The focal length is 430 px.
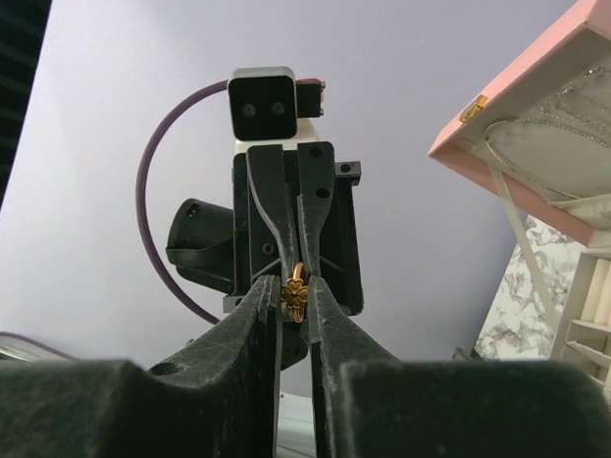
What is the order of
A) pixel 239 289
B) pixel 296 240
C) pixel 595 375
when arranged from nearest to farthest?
pixel 296 240 → pixel 239 289 → pixel 595 375

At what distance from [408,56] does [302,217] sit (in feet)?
2.061

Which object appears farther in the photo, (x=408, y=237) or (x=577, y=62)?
(x=408, y=237)

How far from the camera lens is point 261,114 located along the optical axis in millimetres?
271

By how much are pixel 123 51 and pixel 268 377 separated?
83.1 centimetres

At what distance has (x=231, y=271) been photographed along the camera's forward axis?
0.326 meters

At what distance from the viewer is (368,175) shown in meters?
0.757

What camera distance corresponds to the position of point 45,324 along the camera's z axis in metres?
0.840

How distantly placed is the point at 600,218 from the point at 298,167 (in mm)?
258

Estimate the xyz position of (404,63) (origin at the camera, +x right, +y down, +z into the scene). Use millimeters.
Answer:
(171, -287, 733)

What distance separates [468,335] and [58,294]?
0.786m

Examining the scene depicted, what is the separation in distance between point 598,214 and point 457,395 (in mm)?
367

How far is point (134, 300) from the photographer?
2.685 ft

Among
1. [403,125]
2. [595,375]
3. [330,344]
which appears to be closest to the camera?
[330,344]

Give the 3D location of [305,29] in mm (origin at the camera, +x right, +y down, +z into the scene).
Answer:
(0, -348, 742)

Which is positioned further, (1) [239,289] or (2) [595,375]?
(2) [595,375]

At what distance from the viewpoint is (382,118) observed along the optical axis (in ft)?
2.444

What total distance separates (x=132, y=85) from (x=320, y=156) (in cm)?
65.9

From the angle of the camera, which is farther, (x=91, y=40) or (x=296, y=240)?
(x=91, y=40)

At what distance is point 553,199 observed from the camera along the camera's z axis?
36.8cm

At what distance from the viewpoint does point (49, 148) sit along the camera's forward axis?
80.5 cm

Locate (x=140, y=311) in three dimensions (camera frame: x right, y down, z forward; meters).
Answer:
(-0.317, 0.158, 0.819)

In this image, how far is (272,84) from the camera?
262mm
